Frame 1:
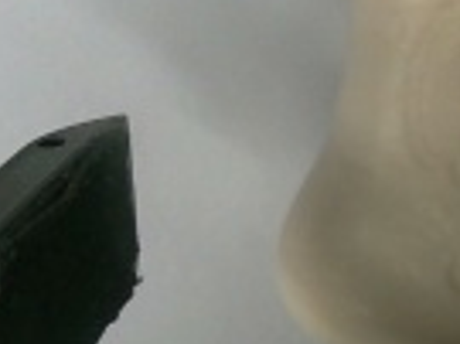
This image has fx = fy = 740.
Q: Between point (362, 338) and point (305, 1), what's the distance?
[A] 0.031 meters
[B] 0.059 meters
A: B
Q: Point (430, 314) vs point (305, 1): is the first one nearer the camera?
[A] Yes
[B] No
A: A
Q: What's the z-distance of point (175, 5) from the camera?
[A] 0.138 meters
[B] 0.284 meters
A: A
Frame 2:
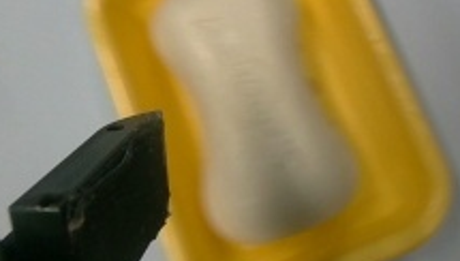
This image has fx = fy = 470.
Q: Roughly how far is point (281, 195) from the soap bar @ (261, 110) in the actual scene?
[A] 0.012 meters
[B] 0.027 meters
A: B
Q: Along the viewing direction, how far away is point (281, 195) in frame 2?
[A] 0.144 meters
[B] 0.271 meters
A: A
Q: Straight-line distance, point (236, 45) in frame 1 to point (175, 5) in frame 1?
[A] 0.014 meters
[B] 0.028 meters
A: A
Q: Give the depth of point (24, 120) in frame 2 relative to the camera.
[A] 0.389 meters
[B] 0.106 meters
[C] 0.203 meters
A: C
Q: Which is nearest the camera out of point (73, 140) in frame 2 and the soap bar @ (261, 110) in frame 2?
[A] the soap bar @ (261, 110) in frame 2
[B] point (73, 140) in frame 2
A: A
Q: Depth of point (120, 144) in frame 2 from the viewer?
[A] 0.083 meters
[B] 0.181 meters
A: A
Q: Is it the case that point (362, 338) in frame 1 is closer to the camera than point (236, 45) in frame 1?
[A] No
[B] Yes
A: B
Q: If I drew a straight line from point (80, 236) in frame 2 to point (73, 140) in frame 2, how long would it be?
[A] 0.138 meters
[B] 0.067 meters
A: A
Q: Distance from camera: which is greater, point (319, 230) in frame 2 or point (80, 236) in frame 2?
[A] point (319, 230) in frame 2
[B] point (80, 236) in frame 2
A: A
